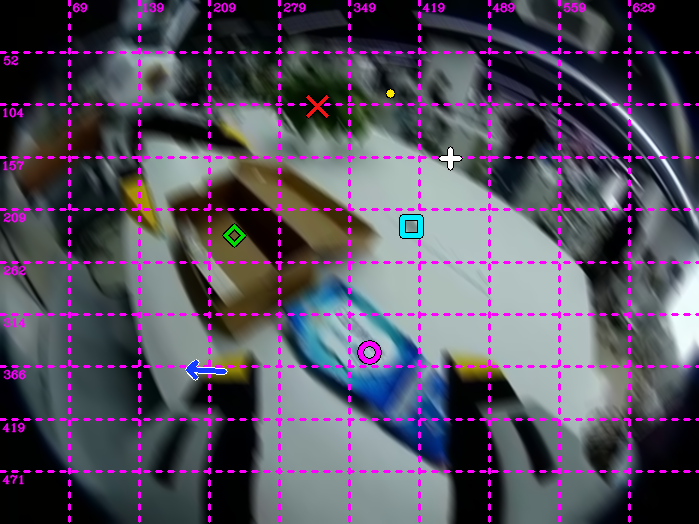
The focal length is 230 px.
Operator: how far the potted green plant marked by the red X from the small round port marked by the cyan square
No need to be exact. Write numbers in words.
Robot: Eighteen inches
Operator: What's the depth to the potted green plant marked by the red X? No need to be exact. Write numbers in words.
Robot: Twenty-three inches
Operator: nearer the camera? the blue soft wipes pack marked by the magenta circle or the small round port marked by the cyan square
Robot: The blue soft wipes pack
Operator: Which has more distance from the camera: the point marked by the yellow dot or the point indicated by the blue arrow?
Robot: The point marked by the yellow dot
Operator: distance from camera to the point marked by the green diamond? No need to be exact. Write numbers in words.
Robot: Sixteen inches
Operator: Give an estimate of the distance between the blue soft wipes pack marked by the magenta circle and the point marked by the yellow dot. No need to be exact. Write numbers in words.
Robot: Two hundred fifty inches
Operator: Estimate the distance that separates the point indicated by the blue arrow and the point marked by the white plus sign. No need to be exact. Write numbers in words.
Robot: One hundred thirty-one inches
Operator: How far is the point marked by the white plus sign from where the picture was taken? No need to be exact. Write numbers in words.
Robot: One hundred seven inches
